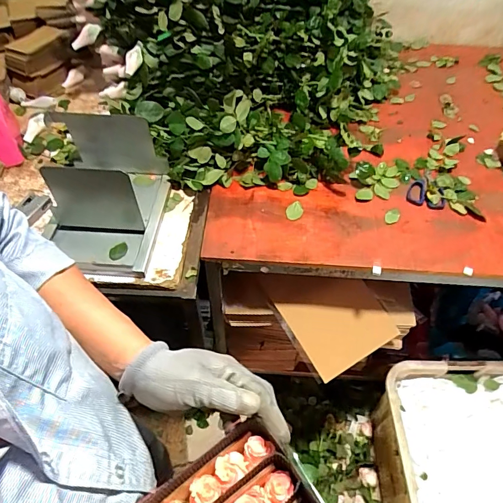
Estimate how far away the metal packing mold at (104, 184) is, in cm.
74.5
